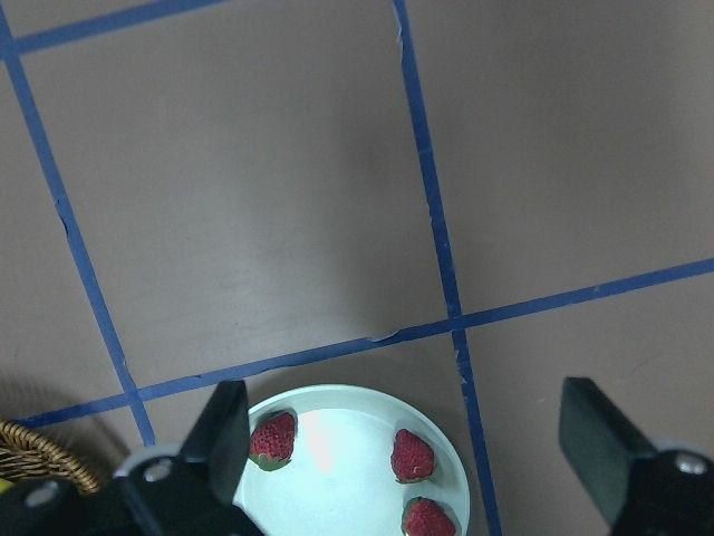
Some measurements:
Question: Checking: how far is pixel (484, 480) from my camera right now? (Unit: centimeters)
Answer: 39.6 cm

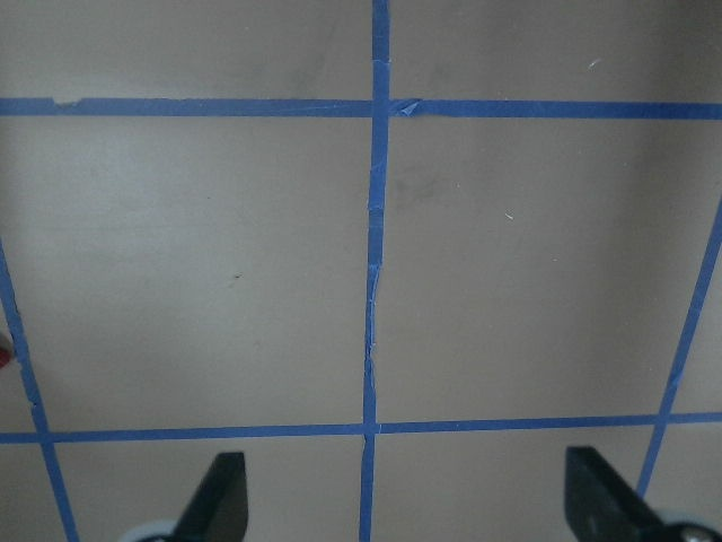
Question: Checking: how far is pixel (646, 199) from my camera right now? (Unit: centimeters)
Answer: 34.5 cm

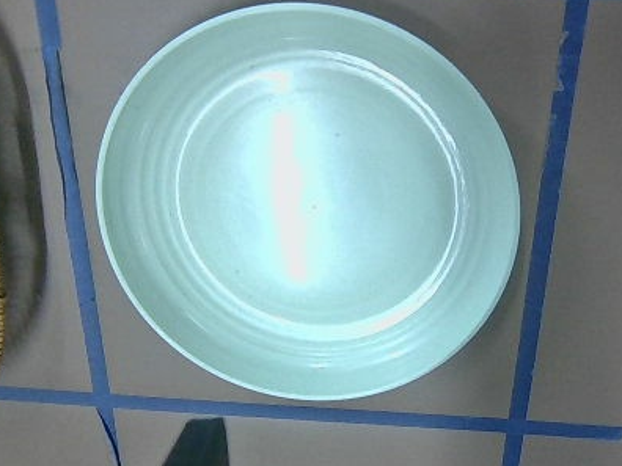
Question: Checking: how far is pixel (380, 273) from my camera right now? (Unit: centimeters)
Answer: 36.9 cm

